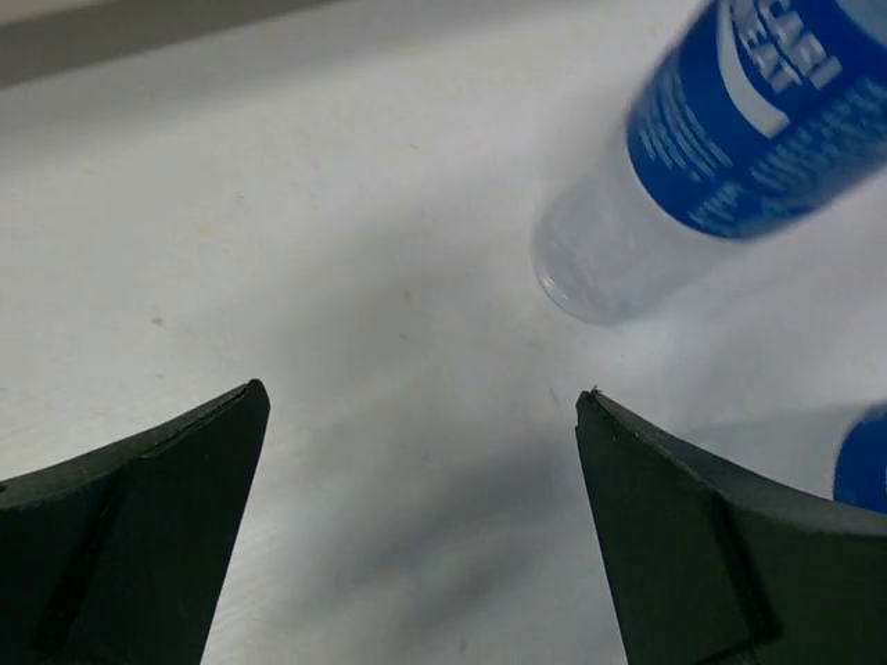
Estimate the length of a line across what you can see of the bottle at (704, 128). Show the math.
True span ≈ 5.8 cm
Edge pixels: (664, 60), (767, 233)
Span in the image = √((767 - 664)² + (233 - 60)²) = 201 px
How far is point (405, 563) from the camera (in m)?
0.215
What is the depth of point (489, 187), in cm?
26.4
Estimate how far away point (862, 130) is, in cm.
11.5
